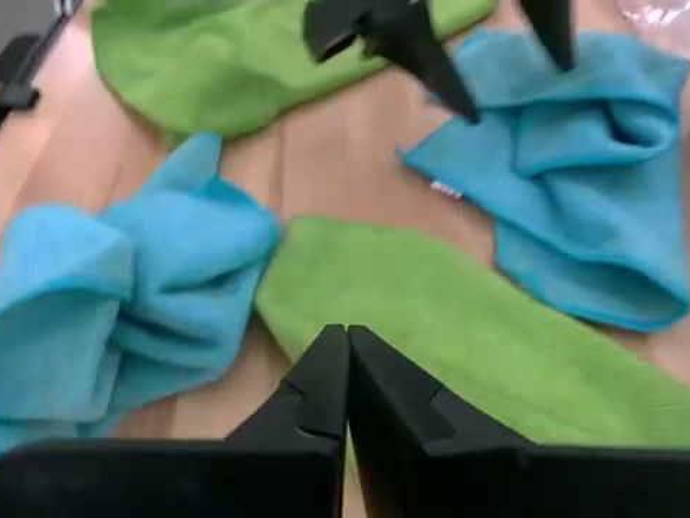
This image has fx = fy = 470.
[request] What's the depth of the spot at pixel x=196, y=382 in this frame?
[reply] 20.6 cm
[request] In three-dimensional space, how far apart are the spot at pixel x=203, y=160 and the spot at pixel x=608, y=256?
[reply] 22.6 cm
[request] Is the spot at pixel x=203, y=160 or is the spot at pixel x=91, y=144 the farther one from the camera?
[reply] the spot at pixel x=91, y=144
